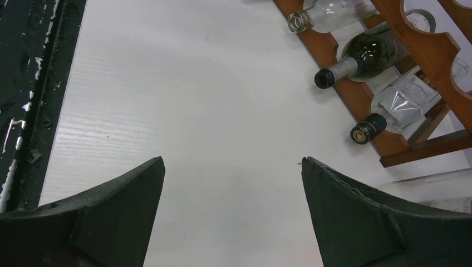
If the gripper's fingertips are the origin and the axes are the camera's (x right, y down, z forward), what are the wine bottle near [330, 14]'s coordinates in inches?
(6.0, -8.1, 8.9)
